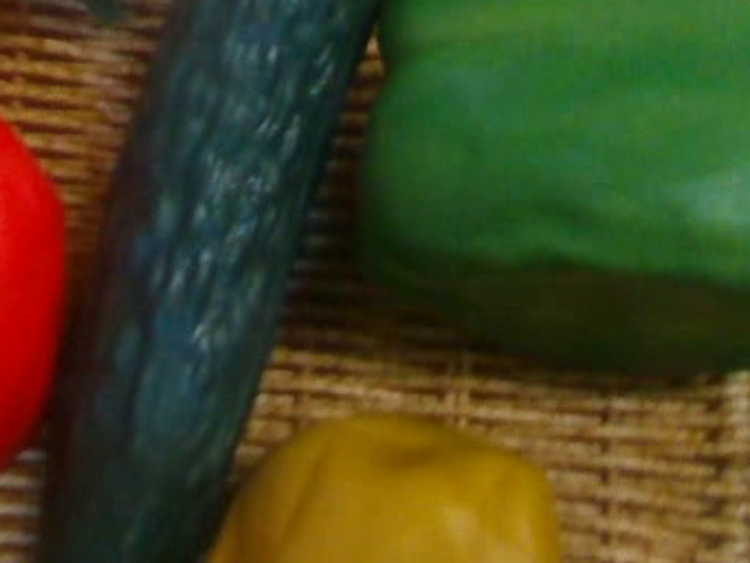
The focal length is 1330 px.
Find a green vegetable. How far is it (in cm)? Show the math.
Position in the image: (260, 49)
Edge pixels: (84, 308), (262, 366)
Span in pixels = √((262 - 84)² + (366 - 308)²) = 187 px
True span ≈ 3.1 cm
Depth = focal length × true span / span in pixels = 1330 × 3.1 / 187 = 22.0 cm
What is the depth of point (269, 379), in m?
0.253
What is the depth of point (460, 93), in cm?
20.1
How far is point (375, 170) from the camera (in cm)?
20.8
